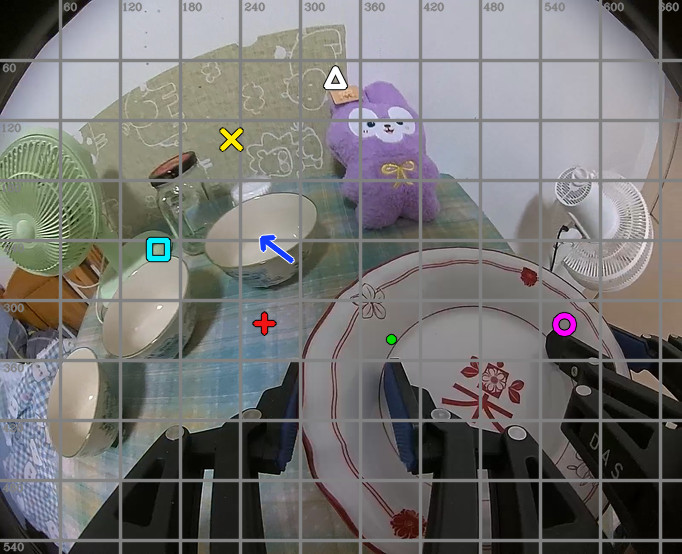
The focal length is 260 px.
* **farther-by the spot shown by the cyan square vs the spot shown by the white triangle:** 0.059 metres
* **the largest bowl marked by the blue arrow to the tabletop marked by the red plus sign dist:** 0.103 metres
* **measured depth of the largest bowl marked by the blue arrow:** 0.293 metres
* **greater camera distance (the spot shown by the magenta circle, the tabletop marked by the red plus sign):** the tabletop marked by the red plus sign
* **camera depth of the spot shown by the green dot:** 0.135 metres
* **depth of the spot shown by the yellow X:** 0.339 metres
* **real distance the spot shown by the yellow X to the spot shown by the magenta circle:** 0.471 metres
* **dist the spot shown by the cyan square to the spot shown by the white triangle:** 0.386 metres
